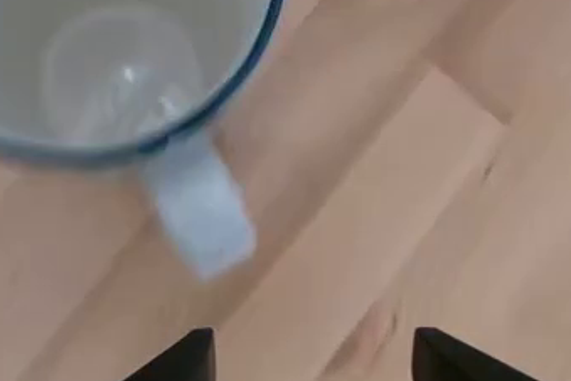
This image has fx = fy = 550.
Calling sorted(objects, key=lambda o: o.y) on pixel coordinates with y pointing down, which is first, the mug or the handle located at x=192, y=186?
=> the mug
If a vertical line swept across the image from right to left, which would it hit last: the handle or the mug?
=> the mug
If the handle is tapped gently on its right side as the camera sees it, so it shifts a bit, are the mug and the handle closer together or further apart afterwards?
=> closer together
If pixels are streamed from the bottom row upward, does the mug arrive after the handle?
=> yes
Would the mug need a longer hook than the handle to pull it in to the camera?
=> yes
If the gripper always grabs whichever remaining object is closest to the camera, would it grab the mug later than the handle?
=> yes
